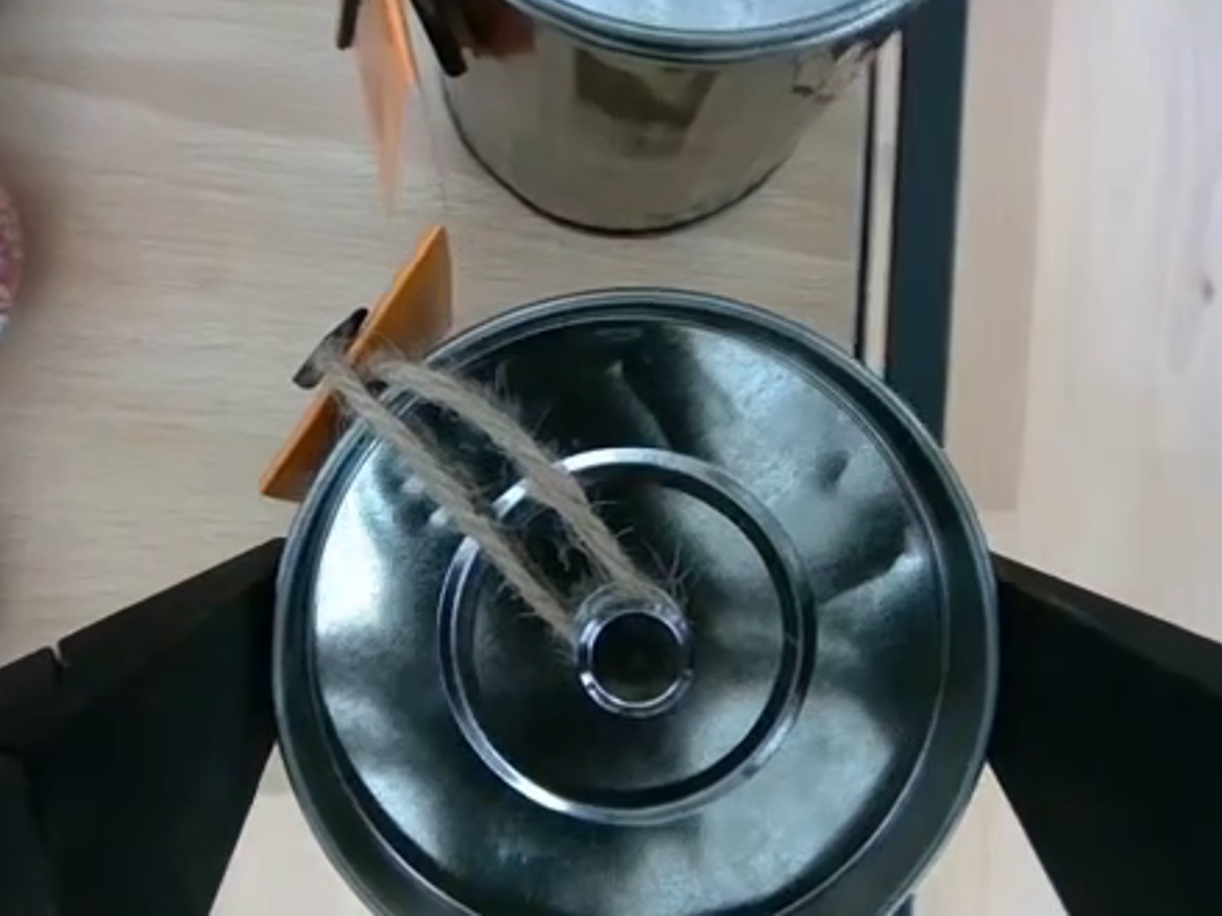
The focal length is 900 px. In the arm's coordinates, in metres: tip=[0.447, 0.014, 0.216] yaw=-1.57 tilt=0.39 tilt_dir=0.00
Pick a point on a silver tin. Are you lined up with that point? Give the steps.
Silver tin: at (630, 597)
Going straight down, the gripper lands at: (617, 581)
Error right in the image ≈ 0.000 m
Error up in the image ≈ 0.002 m
Image right, in the arm's axes = (cos(yaw), sin(yaw)) = (cos(-1.57), sin(-1.57)) = (0.001, -1.000)
Image up, in the arm's axes = (-sin(yaw), cos(yaw)) = (1.000, 0.001)
Move = error right * image right + error up * image up = 0.000 * (0.001, -1.000) + 0.002 * (1.000, 0.001) = (0.002, 0.000) m
Target = tip + move = (0.447, 0.014) + (0.002, 0.000) = (0.449, 0.014) m
Distance to move = sqrt(0.002^2 + 0.000^2) = 0.002 m
Lined up (within 0.02 m)? 0.002 < 0.02, so yes
